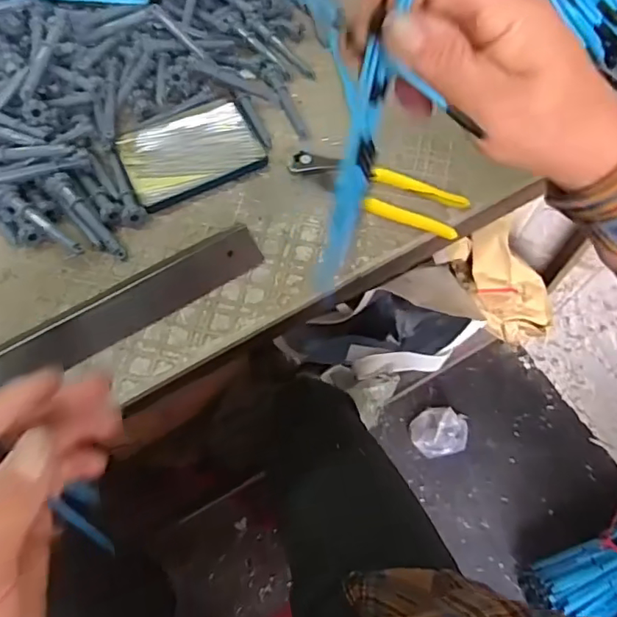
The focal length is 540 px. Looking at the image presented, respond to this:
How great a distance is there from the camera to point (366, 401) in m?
1.006

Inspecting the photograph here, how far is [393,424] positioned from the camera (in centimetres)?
115.8

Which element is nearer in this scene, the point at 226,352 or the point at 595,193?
the point at 595,193

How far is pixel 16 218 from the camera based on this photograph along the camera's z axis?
47.2cm

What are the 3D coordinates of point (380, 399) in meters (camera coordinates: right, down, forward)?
(0.134, 0.169, 1.010)

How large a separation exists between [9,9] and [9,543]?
1.755 ft

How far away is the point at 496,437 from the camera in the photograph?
112.4 centimetres

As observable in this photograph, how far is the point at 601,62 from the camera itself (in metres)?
0.514

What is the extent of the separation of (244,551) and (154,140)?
826mm

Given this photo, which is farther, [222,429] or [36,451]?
[222,429]

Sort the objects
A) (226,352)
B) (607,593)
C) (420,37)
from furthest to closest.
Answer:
1. (607,593)
2. (226,352)
3. (420,37)

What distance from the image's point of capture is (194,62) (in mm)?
527

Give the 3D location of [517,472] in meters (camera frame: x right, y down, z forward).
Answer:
(0.423, 0.331, 1.103)

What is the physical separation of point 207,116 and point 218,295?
0.734 ft

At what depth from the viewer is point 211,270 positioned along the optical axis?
45.8 centimetres

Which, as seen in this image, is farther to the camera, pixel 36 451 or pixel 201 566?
pixel 201 566

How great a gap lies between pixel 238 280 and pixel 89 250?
0.448ft

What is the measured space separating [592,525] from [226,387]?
30.54 inches

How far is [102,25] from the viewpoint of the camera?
1.773ft

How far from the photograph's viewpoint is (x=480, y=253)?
976 mm

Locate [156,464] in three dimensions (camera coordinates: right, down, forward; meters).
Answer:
(-0.344, 0.350, 1.231)

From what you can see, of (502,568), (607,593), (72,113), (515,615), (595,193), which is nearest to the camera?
(595,193)

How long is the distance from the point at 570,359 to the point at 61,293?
0.995 m
